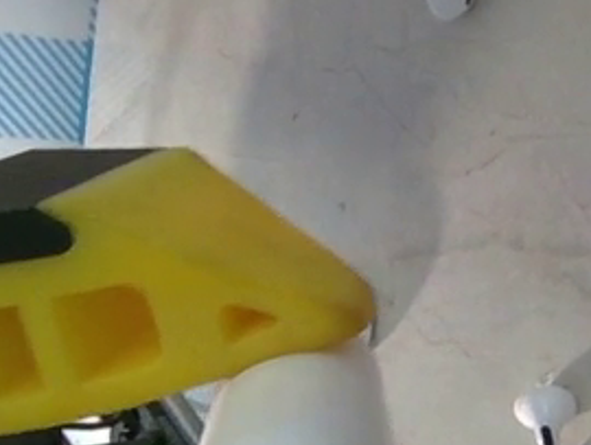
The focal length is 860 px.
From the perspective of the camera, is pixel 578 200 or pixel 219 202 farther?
pixel 578 200

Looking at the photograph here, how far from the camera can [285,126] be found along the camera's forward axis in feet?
1.423

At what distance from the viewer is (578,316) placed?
271mm

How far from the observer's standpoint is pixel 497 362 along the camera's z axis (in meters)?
0.303

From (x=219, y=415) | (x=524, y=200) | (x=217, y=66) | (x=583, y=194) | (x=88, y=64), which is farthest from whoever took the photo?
(x=88, y=64)

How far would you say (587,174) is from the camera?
10.58 inches

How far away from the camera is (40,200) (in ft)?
0.306

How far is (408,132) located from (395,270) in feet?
0.186

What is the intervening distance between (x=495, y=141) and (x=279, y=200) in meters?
0.156

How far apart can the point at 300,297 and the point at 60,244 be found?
0.086ft

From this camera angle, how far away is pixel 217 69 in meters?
0.499

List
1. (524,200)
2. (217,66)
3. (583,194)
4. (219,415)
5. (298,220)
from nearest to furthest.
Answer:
(219,415)
(583,194)
(524,200)
(298,220)
(217,66)

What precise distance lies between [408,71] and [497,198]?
7.4cm

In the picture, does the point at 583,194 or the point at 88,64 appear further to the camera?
the point at 88,64

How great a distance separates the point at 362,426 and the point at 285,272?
22mm

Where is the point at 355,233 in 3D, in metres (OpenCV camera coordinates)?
(0.027, 0.005, 0.379)

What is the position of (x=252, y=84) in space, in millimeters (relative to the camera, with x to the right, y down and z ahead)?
(-22, -72, 462)

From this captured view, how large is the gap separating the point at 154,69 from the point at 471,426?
14.14 inches

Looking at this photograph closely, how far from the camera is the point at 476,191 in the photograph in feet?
1.026

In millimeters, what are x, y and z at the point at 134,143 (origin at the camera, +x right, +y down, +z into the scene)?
(-112, -55, 617)

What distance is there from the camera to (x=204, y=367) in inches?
3.78

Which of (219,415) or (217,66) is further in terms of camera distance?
(217,66)

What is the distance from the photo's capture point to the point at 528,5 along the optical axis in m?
0.292
